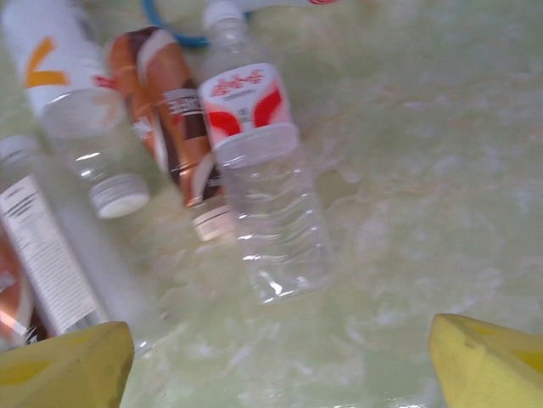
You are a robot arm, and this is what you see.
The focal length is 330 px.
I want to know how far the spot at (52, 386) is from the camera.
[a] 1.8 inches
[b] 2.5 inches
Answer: b
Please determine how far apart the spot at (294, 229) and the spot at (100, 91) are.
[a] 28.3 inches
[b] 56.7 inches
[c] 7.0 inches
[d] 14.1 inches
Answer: c
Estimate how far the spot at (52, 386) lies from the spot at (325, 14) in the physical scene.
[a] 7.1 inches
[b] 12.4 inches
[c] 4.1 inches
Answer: b
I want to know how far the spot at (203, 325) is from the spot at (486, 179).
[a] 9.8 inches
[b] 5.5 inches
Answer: a
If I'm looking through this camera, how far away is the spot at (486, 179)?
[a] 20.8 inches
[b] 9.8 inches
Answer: b
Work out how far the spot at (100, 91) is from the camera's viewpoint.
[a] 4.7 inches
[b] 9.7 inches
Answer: b
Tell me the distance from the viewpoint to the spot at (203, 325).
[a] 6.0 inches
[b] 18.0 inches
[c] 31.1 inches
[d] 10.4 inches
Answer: d
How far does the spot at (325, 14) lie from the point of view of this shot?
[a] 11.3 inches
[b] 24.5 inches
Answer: a
